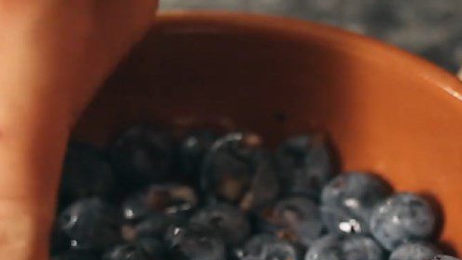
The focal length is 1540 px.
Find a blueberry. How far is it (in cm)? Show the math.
Pixel: (240, 171)
Endpoints: (209, 150), (276, 197)
Span in pixels = √((276 - 209)² + (197 - 150)²) = 82 px
Real span ≈ 1.8 cm
Depth = focal length · real span / span in pixels = 1540 · 1.8 / 82 = 33.8 cm
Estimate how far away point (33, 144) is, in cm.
23.4
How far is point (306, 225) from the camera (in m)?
0.34
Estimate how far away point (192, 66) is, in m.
0.35
